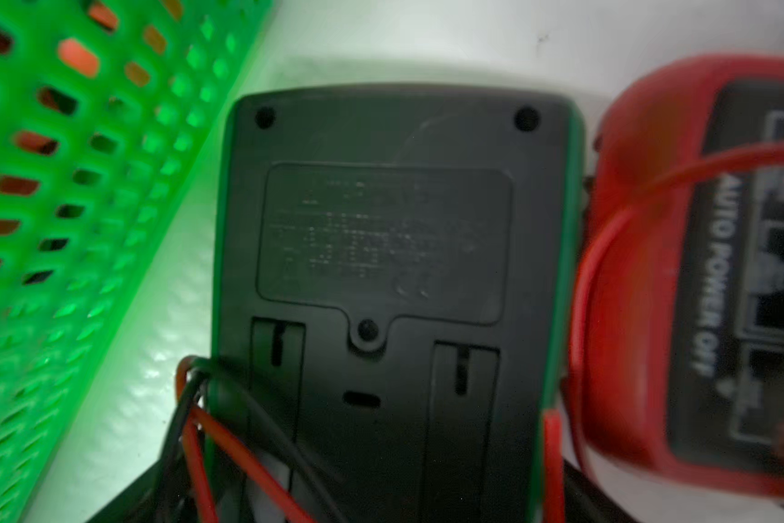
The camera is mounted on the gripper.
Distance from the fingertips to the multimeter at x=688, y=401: 0.078 m.
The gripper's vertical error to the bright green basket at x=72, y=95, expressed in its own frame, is 0.090 m up.
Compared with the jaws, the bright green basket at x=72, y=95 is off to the left.
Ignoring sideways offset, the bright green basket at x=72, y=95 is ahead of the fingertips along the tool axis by 0.010 m.
